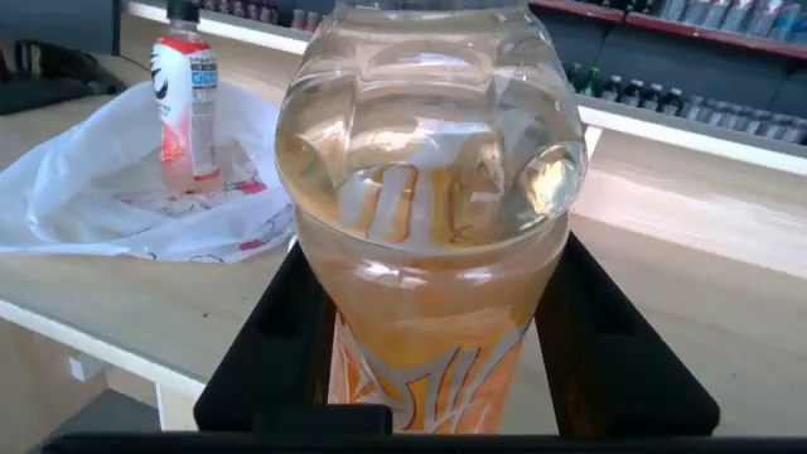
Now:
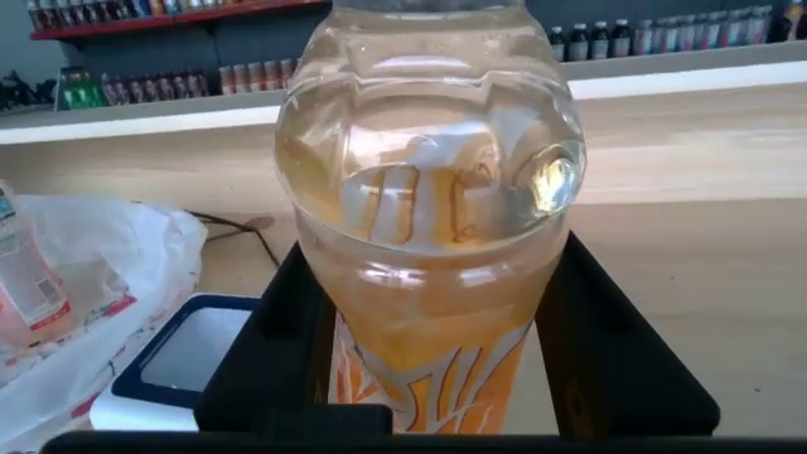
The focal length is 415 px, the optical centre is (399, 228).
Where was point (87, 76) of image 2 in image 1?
out of view
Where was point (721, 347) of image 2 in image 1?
[707, 343]
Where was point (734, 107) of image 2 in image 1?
[764, 186]
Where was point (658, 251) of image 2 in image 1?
[674, 275]
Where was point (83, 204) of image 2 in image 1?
[237, 97]
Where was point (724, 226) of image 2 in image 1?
[726, 273]
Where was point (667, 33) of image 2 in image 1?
[713, 114]
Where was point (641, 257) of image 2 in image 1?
[660, 275]
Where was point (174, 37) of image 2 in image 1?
out of view
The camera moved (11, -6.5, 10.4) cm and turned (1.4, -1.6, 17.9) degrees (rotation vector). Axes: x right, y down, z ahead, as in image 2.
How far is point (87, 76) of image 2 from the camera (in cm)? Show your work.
Same point in image 1: out of view, so can't triangulate
Depth: about 173.4 cm
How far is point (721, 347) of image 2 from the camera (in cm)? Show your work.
Same point in image 1: (707, 343)
Lens distortion: small
With the camera's turn undone = (707, 343) rotated by (-1.4, 1.6, -17.9) degrees = (749, 251)
Shift in y = 251 - 347 = -96 px
Pixels from centre = 251 - 228 = 23 px
Depth = (focal length * move down - pixels from centre * move ahead) / shift = (415 * (-6.5) - 23 * 10.4) / (-96) = (-2697.5 - 239.2) / (-96) = -2936.7 / (-96) = 30.6 cm
